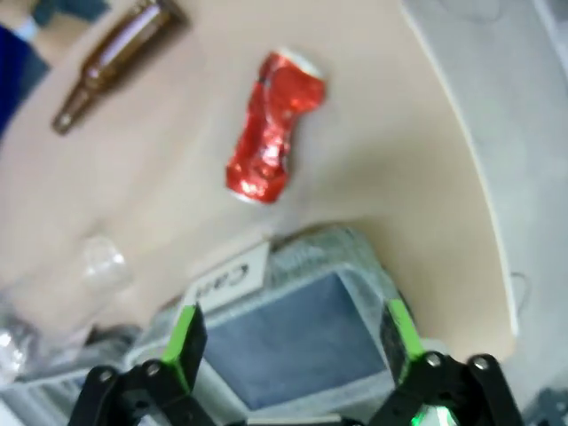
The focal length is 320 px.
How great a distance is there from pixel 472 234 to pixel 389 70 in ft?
0.589

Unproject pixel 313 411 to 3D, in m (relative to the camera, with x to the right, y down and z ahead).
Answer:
(0.039, 0.256, 0.377)

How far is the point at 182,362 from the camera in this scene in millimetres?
105

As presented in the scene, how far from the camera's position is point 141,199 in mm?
341

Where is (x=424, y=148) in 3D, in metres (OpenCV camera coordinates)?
(0.130, -0.066, 0.275)

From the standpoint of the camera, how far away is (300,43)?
0.269 meters

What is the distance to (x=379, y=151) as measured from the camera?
0.283 meters

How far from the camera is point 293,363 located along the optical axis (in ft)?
1.179

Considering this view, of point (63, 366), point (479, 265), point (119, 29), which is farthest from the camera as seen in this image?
point (63, 366)

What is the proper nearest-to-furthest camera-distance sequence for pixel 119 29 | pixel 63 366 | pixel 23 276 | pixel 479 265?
pixel 119 29 < pixel 479 265 < pixel 63 366 < pixel 23 276

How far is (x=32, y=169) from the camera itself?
14.31 inches

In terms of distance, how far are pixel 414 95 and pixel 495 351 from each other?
317 millimetres

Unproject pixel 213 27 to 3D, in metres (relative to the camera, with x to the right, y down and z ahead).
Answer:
(-0.071, -0.192, 0.277)

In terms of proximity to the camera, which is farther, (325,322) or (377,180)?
(325,322)

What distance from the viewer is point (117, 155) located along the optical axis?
333 millimetres

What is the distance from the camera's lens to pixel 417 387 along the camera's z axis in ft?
0.268

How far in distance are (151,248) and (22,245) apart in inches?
11.17

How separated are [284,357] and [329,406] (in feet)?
0.326

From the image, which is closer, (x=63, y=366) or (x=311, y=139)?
(x=311, y=139)

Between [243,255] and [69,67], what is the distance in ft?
1.074

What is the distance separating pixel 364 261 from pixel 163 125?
24.0cm

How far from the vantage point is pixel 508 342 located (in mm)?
310

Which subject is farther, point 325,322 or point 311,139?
point 325,322
